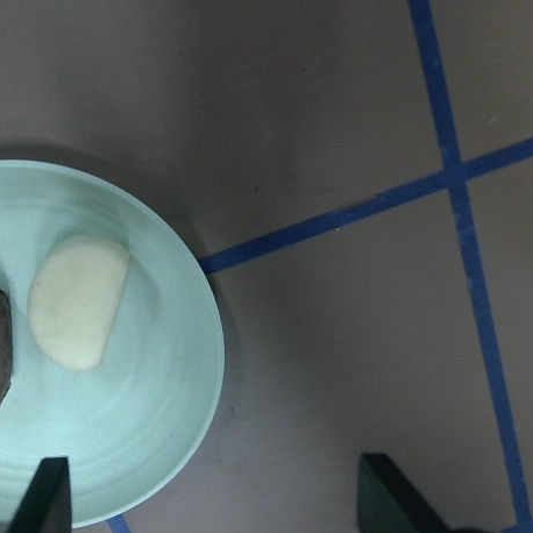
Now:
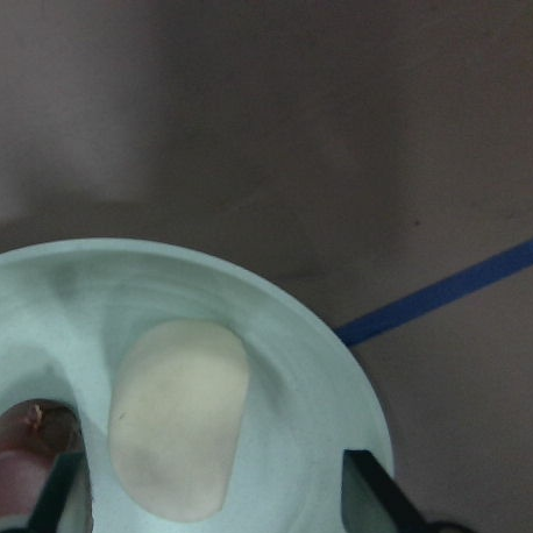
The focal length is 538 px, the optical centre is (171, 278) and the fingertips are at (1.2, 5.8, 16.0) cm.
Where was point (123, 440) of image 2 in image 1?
[37, 301]
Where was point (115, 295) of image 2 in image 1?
[47, 213]
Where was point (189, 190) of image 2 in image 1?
[104, 145]
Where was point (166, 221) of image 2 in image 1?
[88, 166]
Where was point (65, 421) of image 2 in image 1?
out of view
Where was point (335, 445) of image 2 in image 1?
[192, 344]
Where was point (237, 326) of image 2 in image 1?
[131, 247]
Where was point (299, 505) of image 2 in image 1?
[164, 391]
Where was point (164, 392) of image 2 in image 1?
[68, 269]
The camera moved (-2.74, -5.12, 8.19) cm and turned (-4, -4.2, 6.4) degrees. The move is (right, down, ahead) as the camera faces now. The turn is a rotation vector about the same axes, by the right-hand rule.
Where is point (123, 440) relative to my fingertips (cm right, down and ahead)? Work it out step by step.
In image 1: (37, 301)
Lens distortion: small
With the camera's turn undone = (37, 301) rotated by (4, 4.2, -6.4) degrees = (80, 276)
Disparity in y = 276 - 440 = -164 px
Pixels from centre = 276 - 278 = -2 px
Depth = (focal length · move down - pixels from centre · move ahead) / disparity = (538 · (-5.12) - (-2) · 8.19) / (-164) = (-2754.56 - (-16.38)) / (-164) = -2738.18 / (-164) = 16.7 cm
Right of the camera = (x - centre x) · depth / focal length = (123 - 171) · 16.7 / 538 = -1.5 cm
Down from the camera = (y - centre y) · depth / focal length = (440 - 278) · 16.7 / 538 = 5.0 cm
Offset = (right, down, depth) - fingertips = (-1.5, 5.0, 16.7) - (1.2, 5.8, 16.0) = (-2.7, -0.8, 0.7) cm
Would the fingertips close on that exact spot? maybe
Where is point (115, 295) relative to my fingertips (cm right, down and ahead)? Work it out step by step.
In image 1: (47, 213)
Lens distortion: small
With the camera's turn undone = (47, 213) rotated by (4, 4.2, -6.4) degrees = (78, 188)
Disparity in y = 188 - 295 = -107 px
Pixels from centre = 188 - 278 = -90 px
Depth = (focal length · move down - pixels from centre · move ahead) / disparity = (538 · (-5.12) - (-90) · 8.19) / (-107) = (-2754.56 - (-737.1)) / (-107) = -2017.46 / (-107) = 18.9 cm
Right of the camera = (x - centre x) · depth / focal length = (115 - 171) · 18.9 / 538 = -2.0 cm
Down from the camera = (y - centre y) · depth / focal length = (295 - 278) · 18.9 / 538 = 0.6 cm
Offset = (right, down, depth) - fingertips = (-2.0, 0.6, 18.9) - (1.2, 5.8, 16.0) = (-3.2, -5.2, 2.9) cm
Would the fingertips close on that exact spot? no
